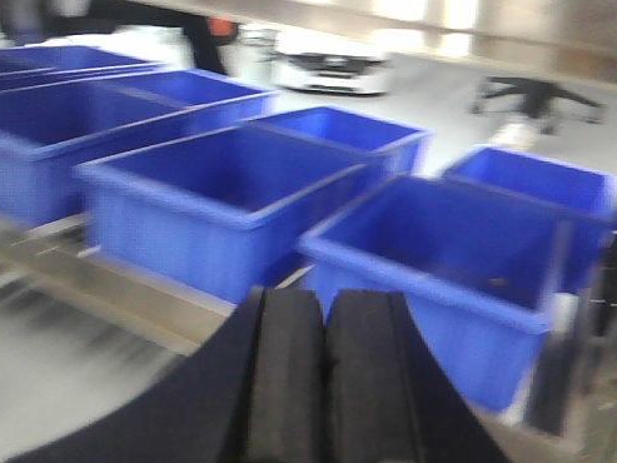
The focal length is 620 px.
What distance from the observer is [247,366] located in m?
0.090

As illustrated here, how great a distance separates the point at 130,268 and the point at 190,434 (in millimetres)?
1076

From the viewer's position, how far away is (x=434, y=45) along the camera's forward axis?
0.645m

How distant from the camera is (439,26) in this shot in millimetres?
627

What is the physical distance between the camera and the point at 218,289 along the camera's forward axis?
1.042 m

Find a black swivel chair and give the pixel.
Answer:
(540, 95)

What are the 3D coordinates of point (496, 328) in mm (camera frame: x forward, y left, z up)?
(824, -248, -128)

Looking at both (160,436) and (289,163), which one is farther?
(289,163)

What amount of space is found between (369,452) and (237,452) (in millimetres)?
16

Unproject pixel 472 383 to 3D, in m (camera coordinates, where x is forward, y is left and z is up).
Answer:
(0.882, -0.231, -0.214)

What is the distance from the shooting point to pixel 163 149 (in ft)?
4.000

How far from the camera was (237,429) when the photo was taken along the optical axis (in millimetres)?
78

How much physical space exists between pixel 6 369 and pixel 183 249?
1.385 feet

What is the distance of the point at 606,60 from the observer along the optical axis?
1.959 feet

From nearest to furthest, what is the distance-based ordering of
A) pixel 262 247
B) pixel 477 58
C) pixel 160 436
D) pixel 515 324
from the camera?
pixel 160 436, pixel 477 58, pixel 515 324, pixel 262 247

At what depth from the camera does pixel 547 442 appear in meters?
0.839

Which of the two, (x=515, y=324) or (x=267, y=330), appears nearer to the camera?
(x=267, y=330)

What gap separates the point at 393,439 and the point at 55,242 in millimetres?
1197
